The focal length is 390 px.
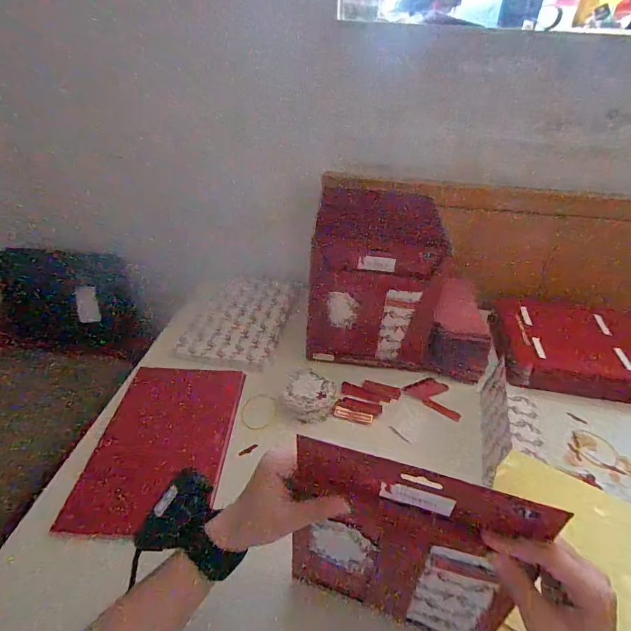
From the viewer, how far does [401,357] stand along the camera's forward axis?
68.3cm

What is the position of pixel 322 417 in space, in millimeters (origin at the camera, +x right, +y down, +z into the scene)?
(11, 152, 593)

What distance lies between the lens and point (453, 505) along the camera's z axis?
11.82 inches

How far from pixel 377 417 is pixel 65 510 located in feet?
1.355

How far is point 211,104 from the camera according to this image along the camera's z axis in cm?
61.0

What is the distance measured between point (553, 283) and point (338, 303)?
411 mm

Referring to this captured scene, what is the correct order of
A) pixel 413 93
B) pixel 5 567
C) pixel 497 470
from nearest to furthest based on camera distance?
pixel 5 567
pixel 497 470
pixel 413 93

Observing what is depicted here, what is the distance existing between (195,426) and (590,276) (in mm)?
732

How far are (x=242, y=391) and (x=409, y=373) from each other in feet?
0.946

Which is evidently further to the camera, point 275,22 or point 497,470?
point 275,22

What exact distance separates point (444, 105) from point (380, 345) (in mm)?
448

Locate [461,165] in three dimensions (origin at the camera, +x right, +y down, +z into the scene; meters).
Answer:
(0.278, -0.287, 0.724)

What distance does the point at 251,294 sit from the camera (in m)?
0.819

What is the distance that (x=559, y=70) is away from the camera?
613 millimetres

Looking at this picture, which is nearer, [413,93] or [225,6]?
[225,6]

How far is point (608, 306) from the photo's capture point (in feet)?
2.330

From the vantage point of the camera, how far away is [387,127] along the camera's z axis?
71.2cm

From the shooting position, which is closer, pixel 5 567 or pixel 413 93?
pixel 5 567

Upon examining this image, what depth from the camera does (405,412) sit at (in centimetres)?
61.5

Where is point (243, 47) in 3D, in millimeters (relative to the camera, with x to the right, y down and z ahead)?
(-113, -426, 598)

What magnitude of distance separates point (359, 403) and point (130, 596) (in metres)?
0.368

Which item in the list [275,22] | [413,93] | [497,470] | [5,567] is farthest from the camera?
[413,93]

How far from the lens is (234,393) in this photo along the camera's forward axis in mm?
630
